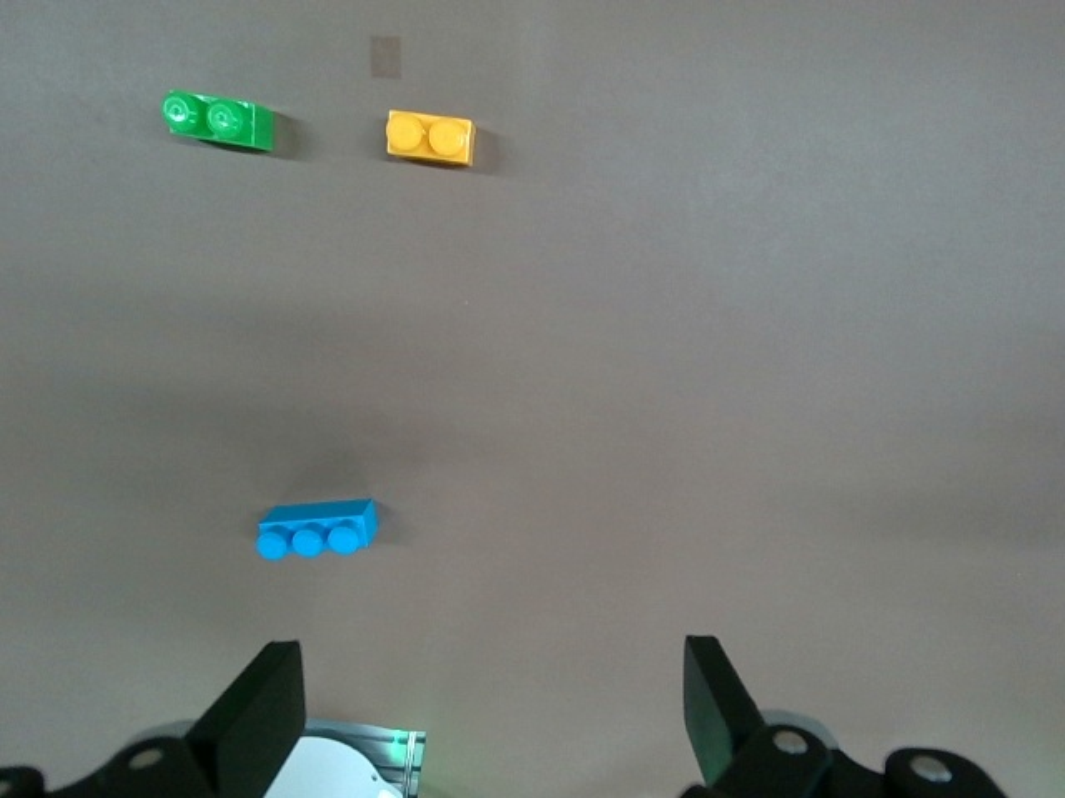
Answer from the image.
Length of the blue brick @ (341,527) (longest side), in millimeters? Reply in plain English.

Approximately 100 millimeters.

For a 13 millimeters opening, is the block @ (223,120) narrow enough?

no

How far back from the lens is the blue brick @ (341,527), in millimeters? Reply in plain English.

About 569 millimeters.

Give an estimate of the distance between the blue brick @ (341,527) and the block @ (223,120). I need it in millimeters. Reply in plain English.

Roughly 338 millimeters in a straight line.

